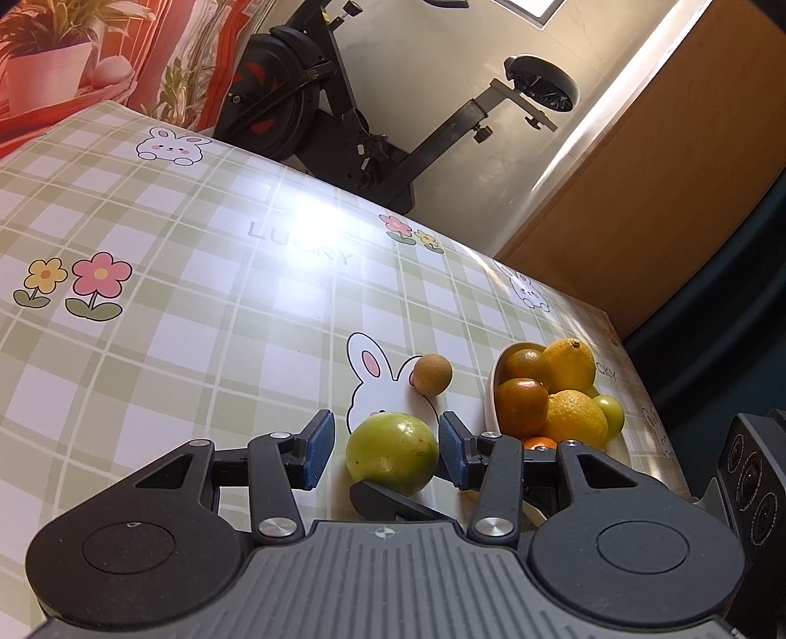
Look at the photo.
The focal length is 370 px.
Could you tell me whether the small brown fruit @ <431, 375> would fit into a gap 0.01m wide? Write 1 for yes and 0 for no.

0

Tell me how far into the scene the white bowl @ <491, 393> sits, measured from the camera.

Its depth is about 0.236m.

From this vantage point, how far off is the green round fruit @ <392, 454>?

It's 0.145m away.

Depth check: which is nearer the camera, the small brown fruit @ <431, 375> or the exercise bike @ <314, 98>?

The closer one is the small brown fruit.

